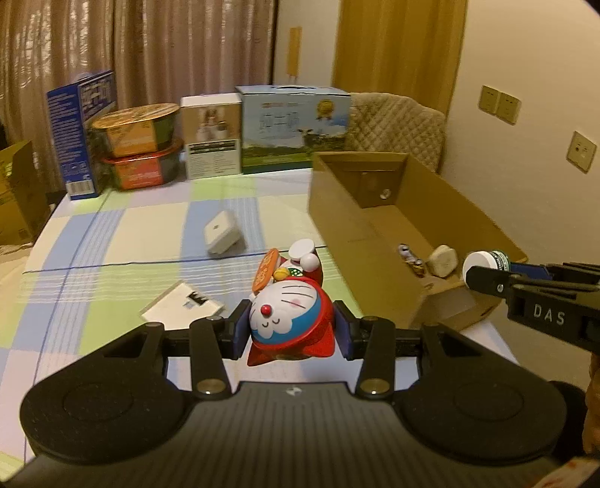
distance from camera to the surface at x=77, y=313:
313 millimeters.
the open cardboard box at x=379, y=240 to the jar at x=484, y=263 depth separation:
133 millimeters.
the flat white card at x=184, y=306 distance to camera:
358 millimeters.
